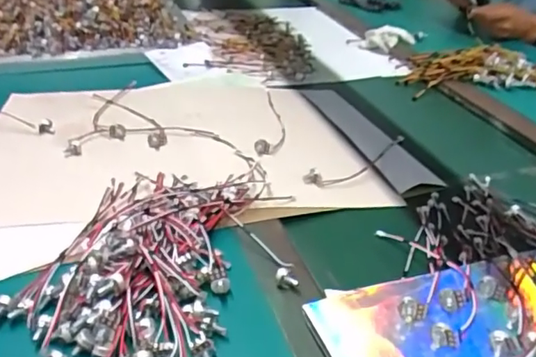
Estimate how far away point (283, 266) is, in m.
0.52
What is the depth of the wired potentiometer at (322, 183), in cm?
69.9
